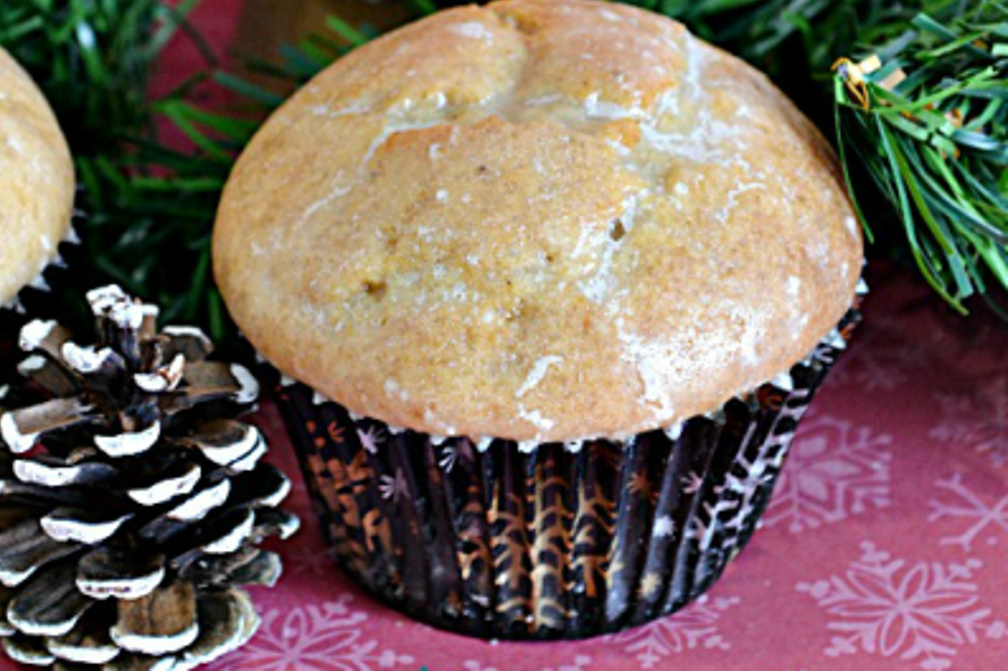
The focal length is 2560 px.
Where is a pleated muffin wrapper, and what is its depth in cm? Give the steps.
Position in the image: (547, 512)
Opposite edges: (323, 532), (770, 491)
Size in pixels = √((770 - 323)² + (532 - 491)²) = 449 px
Physical size ≈ 5.3 cm
Depth = focal length · physical size / size in pixels = 2560 · 5.3 / 449 = 30.2 cm
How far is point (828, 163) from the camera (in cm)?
31.2
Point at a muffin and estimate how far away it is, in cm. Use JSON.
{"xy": [539, 308], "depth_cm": 28.6}
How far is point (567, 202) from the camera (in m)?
0.29
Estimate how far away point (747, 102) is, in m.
0.31
